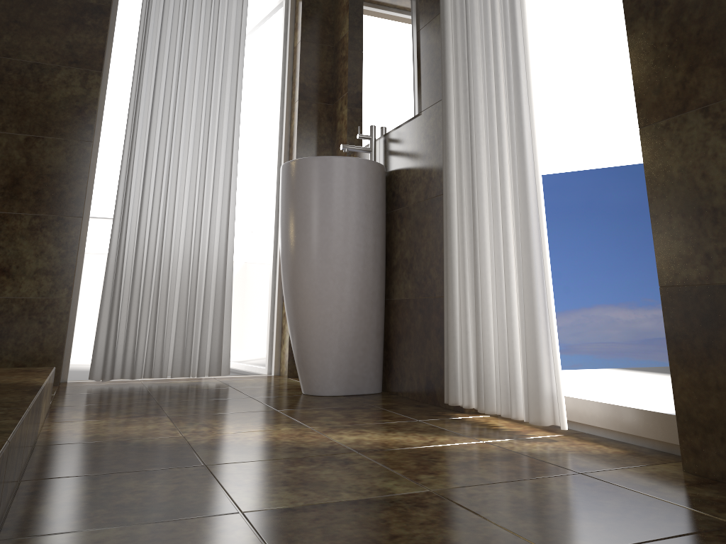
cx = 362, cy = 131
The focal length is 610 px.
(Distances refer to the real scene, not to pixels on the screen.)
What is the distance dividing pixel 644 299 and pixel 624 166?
10.5 ft

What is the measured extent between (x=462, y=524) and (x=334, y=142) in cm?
251

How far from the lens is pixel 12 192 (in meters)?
2.71

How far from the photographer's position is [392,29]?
2.78m

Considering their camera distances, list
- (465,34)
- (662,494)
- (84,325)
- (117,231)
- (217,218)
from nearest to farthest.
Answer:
(662,494), (465,34), (117,231), (217,218), (84,325)

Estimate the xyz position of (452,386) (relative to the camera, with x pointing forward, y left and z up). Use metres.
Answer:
(1.89, -0.28, -0.79)

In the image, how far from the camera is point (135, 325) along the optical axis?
2.70m

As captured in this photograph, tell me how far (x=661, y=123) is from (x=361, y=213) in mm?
1290

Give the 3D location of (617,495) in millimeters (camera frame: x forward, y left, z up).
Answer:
(1051, -436, -626)

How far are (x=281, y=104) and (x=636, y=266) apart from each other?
535 inches

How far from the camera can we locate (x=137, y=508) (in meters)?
0.97

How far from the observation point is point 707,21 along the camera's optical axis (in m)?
1.29

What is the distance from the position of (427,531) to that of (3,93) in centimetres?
270

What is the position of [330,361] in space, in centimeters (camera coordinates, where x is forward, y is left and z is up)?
(230, 12, -87)

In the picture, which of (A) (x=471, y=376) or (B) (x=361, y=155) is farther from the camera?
(B) (x=361, y=155)

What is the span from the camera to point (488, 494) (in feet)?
3.45

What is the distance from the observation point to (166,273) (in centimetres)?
282

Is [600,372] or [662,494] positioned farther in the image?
[600,372]

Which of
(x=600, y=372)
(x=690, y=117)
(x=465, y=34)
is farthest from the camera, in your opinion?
(x=600, y=372)

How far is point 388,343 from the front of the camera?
247cm

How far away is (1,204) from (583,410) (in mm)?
2444

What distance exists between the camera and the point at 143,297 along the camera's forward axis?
2755 mm

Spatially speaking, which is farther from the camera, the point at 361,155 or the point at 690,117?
the point at 361,155
